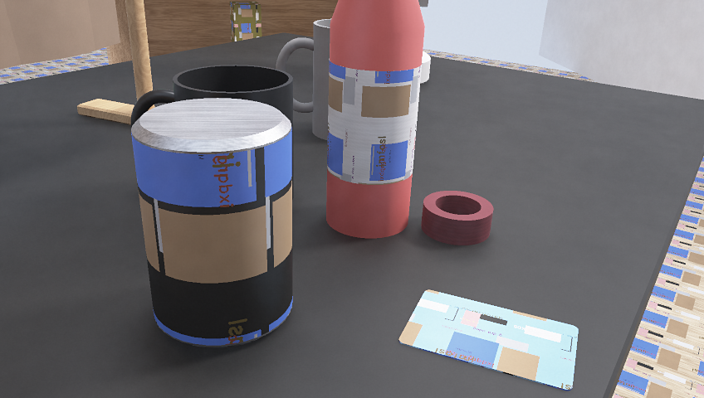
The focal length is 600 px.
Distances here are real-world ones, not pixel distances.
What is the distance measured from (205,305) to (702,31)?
3711 mm

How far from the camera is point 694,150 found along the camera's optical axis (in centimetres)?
60.1

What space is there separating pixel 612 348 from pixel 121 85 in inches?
25.46

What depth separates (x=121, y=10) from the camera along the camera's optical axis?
4.865 feet

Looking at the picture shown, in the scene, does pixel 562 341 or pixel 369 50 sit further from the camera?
pixel 369 50

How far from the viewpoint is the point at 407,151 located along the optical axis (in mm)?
393

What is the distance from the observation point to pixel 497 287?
0.36m

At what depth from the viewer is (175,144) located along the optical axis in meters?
0.25

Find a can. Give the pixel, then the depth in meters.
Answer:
(217,218), 0.264 meters

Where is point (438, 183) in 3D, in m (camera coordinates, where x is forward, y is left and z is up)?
(0.500, -0.073, 0.013)

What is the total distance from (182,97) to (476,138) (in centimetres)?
32.1

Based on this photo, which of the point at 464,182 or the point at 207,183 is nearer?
the point at 207,183

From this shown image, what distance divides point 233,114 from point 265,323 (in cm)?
10.5

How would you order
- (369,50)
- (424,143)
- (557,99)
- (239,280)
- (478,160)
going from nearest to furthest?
(239,280), (369,50), (478,160), (424,143), (557,99)

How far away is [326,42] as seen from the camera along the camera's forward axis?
1.804 ft

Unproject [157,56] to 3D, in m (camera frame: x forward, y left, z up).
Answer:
(0.906, 0.296, 0.217)

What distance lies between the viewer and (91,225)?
0.41m

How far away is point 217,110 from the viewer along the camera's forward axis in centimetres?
29.1
